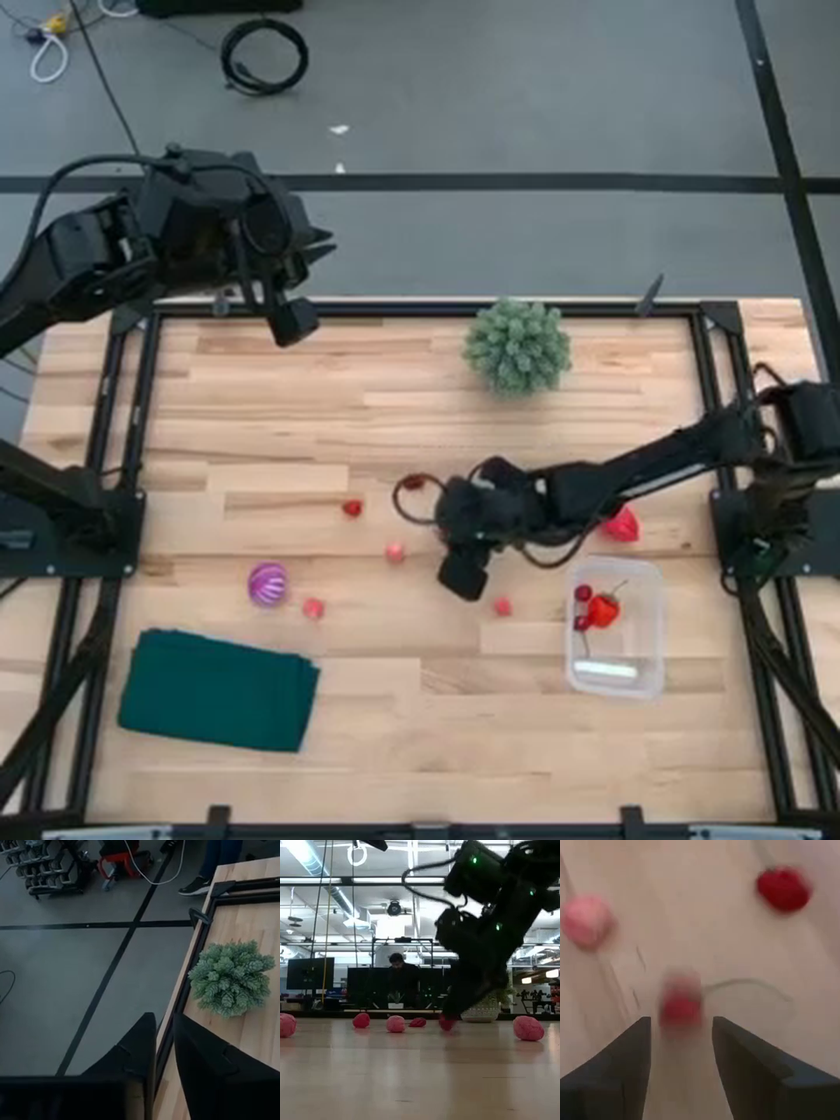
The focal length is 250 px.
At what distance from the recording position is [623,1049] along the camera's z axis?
7.1cm

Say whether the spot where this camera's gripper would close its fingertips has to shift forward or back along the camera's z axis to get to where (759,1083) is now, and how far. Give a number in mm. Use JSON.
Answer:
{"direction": "back", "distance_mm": 40}

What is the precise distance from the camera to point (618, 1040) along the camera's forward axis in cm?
7.7

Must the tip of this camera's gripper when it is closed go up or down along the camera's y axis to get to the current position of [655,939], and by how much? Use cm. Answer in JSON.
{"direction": "up", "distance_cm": 4.2}

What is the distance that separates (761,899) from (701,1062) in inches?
3.68

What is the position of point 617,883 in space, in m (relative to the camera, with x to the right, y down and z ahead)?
(-0.049, -0.057, 0.143)

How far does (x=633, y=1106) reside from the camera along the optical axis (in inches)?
2.61

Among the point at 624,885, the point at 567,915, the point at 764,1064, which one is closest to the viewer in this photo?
the point at 764,1064

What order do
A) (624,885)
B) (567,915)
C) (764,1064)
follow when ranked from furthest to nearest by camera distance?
1. (624,885)
2. (567,915)
3. (764,1064)

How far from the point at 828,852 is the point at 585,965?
15.2 cm

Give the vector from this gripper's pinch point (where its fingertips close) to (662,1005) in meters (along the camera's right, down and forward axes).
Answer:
(-0.013, -0.006, 0.019)

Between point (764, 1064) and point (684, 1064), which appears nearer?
point (764, 1064)

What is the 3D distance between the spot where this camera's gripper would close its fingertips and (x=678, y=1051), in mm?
22

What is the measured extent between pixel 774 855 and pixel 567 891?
12.3 centimetres

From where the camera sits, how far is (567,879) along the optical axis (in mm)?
142

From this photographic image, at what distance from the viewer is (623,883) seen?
0.471ft

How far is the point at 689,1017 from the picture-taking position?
12.7 cm

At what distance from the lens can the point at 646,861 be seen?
0.148 meters

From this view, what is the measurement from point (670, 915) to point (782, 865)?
7.1 centimetres

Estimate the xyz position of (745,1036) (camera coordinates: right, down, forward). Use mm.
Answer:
(15, 19, 88)

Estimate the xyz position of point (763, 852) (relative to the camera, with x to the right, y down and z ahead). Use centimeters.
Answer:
(3.6, -7.4, 15.5)

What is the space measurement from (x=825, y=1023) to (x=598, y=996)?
0.115m

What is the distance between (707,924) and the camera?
141 mm

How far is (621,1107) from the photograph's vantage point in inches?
2.08

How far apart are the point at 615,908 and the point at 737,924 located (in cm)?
6.9

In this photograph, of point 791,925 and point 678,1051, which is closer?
point 678,1051

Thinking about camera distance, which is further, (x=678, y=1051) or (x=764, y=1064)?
(x=678, y=1051)
